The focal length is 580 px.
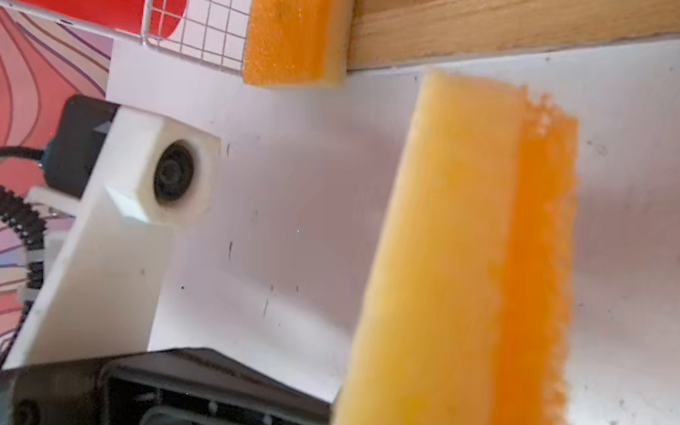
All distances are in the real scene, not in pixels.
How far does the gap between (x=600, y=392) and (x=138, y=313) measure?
5.90 inches

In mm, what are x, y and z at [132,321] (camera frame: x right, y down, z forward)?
(-67, 32, 190)

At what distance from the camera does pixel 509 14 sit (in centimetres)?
20.4

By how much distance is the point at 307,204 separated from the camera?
1.042 feet

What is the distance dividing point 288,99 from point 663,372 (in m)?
0.238

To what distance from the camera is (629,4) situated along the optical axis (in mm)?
170

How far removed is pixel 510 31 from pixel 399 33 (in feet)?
0.196

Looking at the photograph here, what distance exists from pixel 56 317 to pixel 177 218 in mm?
44

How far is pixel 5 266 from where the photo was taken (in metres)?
0.654

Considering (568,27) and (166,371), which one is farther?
(568,27)

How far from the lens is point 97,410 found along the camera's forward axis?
0.512ft

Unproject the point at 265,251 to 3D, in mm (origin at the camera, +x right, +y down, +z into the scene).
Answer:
(-45, 21, 348)

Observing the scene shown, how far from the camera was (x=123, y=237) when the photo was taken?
182 mm

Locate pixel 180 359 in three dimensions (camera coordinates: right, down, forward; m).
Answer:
(-0.046, 0.039, 0.170)

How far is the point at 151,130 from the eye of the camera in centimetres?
17.3

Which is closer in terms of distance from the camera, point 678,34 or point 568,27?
point 678,34

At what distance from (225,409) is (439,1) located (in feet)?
0.548

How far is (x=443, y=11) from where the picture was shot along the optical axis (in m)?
0.229

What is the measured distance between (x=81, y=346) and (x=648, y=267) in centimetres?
17.4

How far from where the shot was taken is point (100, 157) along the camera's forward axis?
0.574 ft
